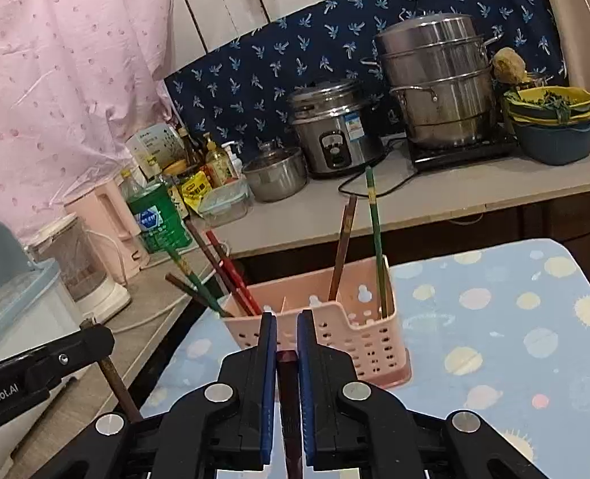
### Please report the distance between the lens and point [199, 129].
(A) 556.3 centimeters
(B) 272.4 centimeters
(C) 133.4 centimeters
C

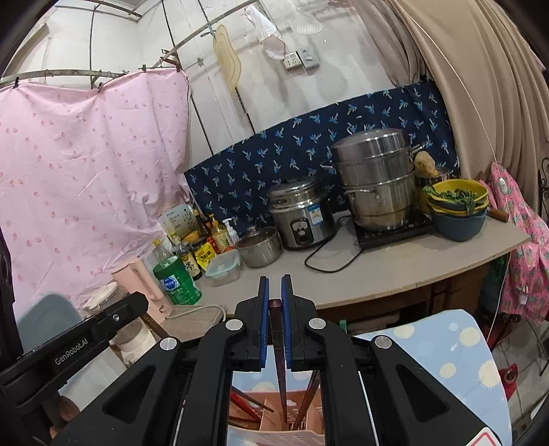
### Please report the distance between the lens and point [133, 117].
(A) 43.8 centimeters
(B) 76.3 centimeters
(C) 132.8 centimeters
B

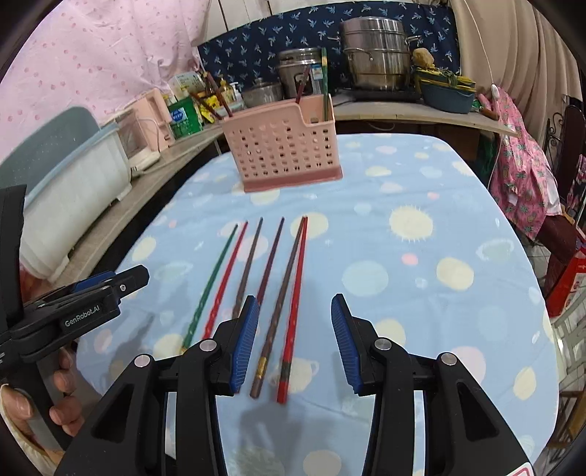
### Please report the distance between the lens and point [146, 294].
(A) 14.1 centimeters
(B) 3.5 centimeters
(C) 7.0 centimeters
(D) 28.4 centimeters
D

